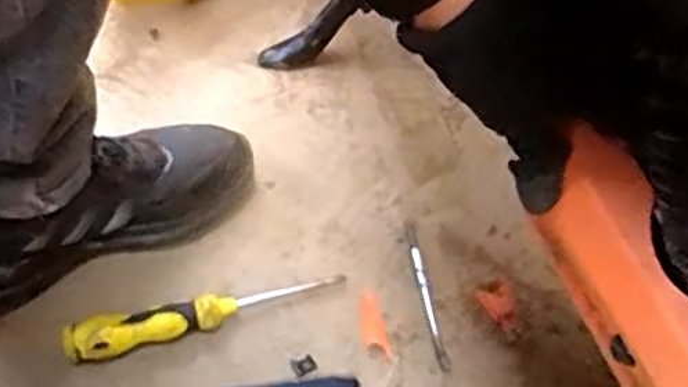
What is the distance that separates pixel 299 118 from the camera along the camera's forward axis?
0.742 meters

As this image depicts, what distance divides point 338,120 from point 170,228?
0.635 feet

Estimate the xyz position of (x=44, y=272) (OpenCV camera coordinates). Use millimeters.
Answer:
(-226, 60, 609)

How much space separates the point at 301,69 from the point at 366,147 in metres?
0.111

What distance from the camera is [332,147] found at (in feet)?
2.363

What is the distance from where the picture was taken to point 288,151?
716 millimetres

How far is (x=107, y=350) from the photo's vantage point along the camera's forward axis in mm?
561

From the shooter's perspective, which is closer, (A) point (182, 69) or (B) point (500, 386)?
(B) point (500, 386)

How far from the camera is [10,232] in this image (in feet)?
1.841

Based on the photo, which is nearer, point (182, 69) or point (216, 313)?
point (216, 313)

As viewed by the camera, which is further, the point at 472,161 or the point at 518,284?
the point at 472,161

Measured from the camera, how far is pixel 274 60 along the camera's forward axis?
777mm

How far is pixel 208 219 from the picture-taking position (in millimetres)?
640

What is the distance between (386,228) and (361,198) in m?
0.039

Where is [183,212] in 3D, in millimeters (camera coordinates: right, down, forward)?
(-125, 15, 629)

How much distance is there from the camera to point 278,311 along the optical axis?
597mm

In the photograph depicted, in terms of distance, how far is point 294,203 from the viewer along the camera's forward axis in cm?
67.3

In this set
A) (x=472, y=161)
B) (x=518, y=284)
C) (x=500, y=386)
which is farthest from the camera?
(x=472, y=161)

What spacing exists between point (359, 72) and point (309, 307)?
27.1 centimetres

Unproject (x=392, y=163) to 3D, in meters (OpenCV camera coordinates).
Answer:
(0.042, -0.026, 0.703)

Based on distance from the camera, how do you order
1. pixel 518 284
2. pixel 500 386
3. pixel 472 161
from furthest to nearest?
pixel 472 161
pixel 518 284
pixel 500 386

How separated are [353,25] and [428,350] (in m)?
0.384

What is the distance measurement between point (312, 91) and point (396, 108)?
3.17 inches
